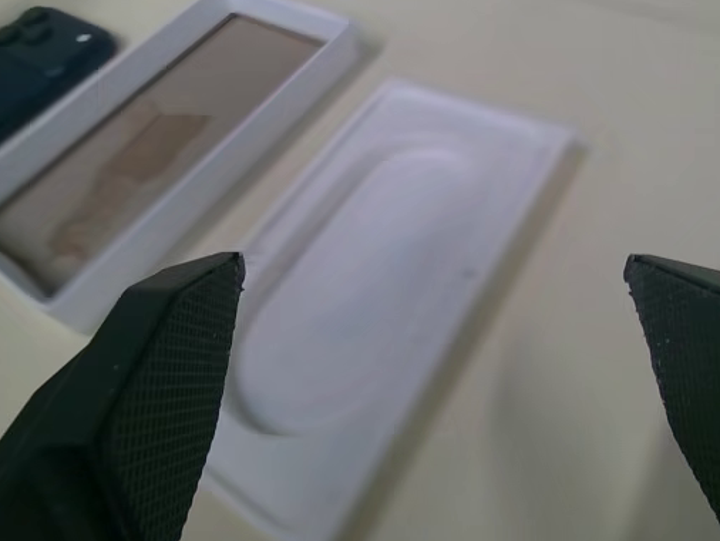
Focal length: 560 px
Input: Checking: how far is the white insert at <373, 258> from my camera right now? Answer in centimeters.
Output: About 19.2 cm
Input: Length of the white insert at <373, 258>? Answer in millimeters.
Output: About 163 mm
